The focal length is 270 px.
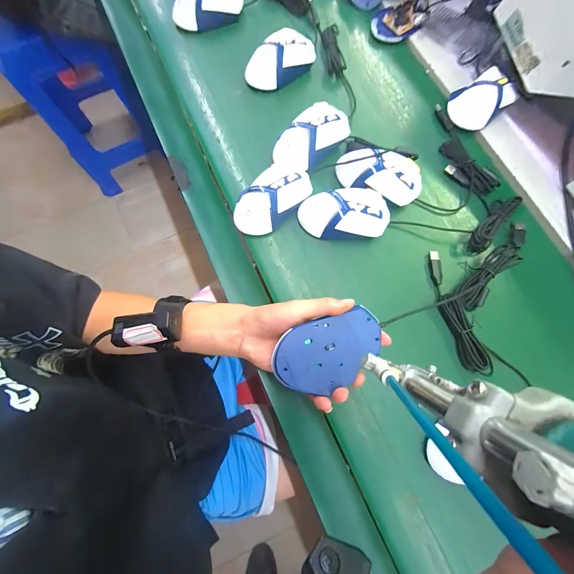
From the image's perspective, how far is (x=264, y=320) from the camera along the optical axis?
0.292 m

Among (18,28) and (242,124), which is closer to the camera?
(242,124)

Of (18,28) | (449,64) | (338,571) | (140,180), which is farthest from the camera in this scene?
(140,180)

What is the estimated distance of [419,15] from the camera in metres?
0.493

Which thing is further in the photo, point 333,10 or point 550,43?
point 333,10

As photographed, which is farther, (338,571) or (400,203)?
(400,203)

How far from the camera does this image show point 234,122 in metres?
0.491

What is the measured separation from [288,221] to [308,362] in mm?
205

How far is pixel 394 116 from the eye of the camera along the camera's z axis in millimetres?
450

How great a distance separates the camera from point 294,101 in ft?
1.537

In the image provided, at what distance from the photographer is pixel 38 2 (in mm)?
740

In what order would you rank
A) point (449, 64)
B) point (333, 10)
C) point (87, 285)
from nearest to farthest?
point (87, 285), point (449, 64), point (333, 10)

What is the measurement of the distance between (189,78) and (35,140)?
1.538 m

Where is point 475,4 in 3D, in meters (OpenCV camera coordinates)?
(0.358, -0.537, 0.513)

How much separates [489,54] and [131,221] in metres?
1.366

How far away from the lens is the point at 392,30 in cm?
49.4

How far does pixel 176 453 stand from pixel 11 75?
4.218 feet

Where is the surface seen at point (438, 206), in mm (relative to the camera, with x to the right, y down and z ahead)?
(228, -121, 405)

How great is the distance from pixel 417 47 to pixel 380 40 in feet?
0.224

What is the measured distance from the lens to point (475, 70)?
18.82 inches

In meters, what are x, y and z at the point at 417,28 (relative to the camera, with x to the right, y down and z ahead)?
(0.238, -0.471, 0.494)

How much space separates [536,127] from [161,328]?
0.659 metres

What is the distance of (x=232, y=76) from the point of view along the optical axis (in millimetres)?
463
